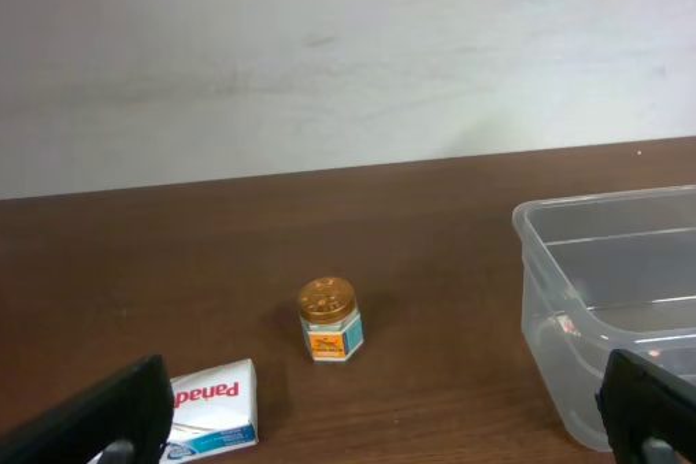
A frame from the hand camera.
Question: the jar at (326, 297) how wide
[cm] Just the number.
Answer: 3.8

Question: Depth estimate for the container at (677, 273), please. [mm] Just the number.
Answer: 325

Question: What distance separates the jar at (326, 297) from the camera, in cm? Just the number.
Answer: 29.9

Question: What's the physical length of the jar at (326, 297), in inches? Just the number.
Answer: 2.3

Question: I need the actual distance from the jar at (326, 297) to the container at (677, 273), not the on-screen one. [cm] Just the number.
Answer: 25.6

